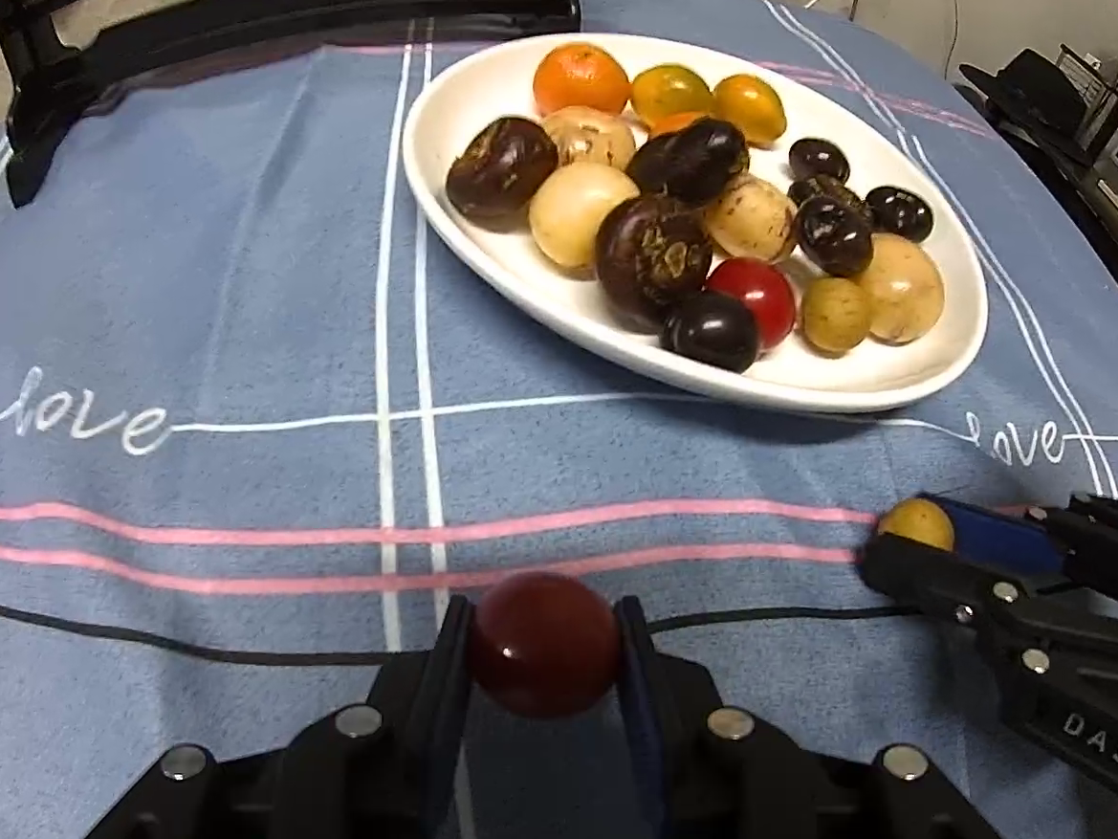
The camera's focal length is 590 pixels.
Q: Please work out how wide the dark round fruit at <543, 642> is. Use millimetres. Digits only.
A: 28
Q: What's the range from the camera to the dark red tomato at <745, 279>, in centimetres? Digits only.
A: 17.2
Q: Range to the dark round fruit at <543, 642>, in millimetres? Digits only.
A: 101
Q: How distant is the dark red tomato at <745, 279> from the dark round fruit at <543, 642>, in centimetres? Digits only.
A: 13.1
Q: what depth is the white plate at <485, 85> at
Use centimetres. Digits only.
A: 23.3
